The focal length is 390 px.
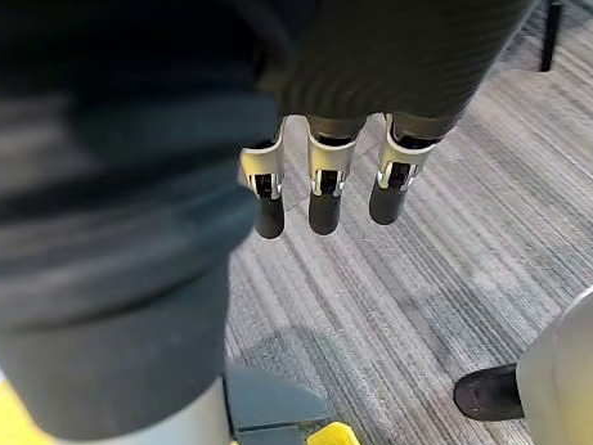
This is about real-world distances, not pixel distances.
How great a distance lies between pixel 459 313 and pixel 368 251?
0.567 feet

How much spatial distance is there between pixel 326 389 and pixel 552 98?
596 millimetres

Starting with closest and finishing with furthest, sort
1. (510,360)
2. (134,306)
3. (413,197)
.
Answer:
(134,306) < (510,360) < (413,197)

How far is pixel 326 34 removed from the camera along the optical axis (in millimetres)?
67

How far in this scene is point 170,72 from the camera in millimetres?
50

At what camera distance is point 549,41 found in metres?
0.645

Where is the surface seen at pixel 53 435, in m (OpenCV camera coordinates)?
(-0.040, 0.035, 0.061)

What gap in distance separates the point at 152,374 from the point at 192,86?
0.044 metres

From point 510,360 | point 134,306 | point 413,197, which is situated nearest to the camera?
point 134,306

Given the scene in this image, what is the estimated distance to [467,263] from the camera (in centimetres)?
58.2

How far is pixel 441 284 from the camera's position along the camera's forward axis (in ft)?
1.914

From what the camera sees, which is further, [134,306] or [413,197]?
[413,197]

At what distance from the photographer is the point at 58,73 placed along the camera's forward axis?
43 millimetres

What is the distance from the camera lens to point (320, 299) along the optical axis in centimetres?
65.0

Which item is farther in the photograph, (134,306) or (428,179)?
(428,179)

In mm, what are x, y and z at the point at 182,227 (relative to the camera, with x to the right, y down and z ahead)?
(-16, 1, 56)

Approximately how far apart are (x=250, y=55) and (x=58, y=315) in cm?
4.4

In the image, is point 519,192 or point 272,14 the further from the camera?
point 519,192

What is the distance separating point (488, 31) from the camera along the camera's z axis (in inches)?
2.75

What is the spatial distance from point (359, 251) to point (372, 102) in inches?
23.02

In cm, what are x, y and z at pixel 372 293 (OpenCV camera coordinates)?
(12.3, 11.7, 61.9)

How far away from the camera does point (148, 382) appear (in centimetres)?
6.0

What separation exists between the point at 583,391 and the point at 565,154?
570 mm
